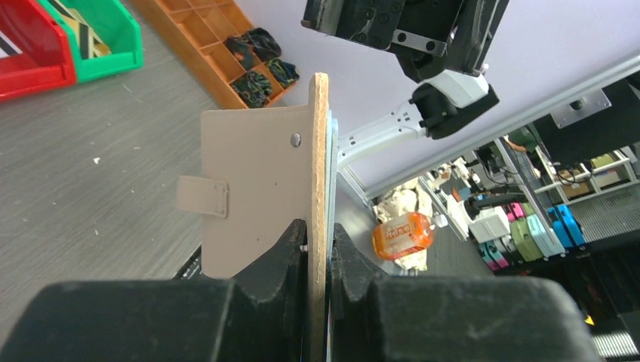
### How far is the surface at column 612, row 127 from the red bin at column 30, row 53?
~116.5 centimetres.

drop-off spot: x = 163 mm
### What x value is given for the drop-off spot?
The drop-off spot's x value is 163 mm.

### depth from camera for the surface at column 589, row 243
~437.3 centimetres.

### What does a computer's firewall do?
Filters network traffic

### How far does the holder at column 256, row 181 lie from the point of view of this shot?
~17.6 centimetres.

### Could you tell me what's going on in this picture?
A dark gripper holds a flat beige panel upright over a gray surface, with colored bins, a robot arm and a cluttered room around it.

### Next, the distance between the holder at column 256, row 181 and the green bin at column 98, row 38.
~54.7 centimetres.

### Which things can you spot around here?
There are red and green bins, an orange compartment tray with dark items in it, a flat beige panel, a robot arm, a bottle with orange contents or coloring, and cluttered shelves.

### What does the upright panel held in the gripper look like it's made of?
Wood or fiberboard

